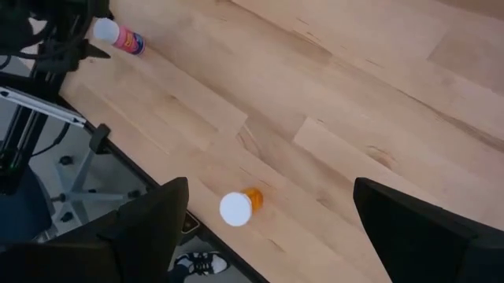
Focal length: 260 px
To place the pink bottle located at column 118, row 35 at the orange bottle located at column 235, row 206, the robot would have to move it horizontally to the right in the image.
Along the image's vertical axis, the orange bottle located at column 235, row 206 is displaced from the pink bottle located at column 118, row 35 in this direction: down.
